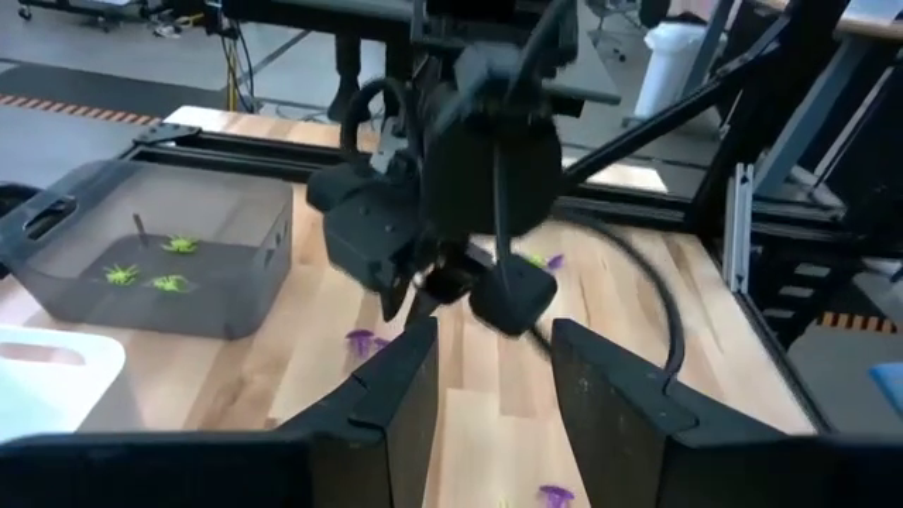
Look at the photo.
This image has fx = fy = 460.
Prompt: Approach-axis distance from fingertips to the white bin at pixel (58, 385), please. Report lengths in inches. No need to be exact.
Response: 6 inches in the pointing direction.

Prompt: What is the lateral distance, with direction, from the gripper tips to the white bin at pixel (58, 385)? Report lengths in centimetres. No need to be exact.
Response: Approximately 27 centimetres to the left.

